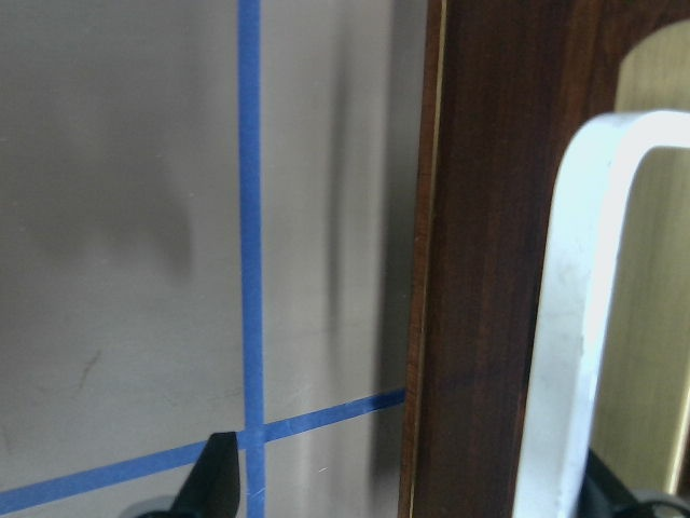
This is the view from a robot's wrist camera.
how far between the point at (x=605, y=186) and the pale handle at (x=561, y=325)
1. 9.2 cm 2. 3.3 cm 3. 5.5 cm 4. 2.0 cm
2. 3.3 cm
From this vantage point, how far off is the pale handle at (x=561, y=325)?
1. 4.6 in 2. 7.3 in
1. 4.6 in
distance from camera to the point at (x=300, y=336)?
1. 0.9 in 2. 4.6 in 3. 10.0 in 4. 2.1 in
3. 10.0 in
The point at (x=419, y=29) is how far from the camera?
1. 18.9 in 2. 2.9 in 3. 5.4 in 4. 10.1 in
4. 10.1 in
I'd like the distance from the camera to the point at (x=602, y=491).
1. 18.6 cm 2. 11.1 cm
2. 11.1 cm
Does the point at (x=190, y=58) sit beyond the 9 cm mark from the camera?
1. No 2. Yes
2. Yes
